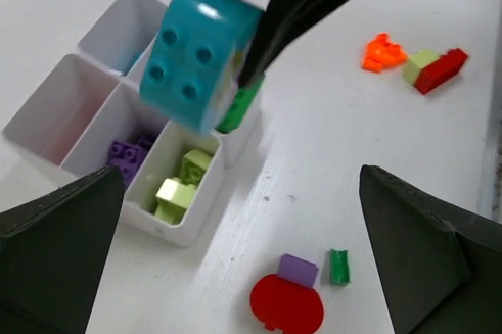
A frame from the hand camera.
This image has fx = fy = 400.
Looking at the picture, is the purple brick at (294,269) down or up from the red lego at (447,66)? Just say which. down
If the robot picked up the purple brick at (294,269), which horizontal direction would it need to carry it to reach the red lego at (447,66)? right
